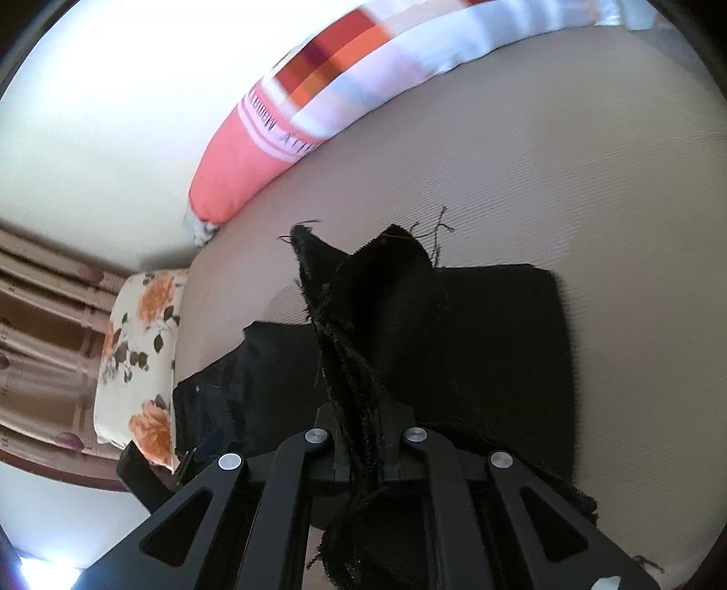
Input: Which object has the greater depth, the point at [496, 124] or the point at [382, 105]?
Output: the point at [382, 105]
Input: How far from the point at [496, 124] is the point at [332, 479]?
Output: approximately 31.1 centimetres
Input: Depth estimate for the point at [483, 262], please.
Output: approximately 19.9 centimetres
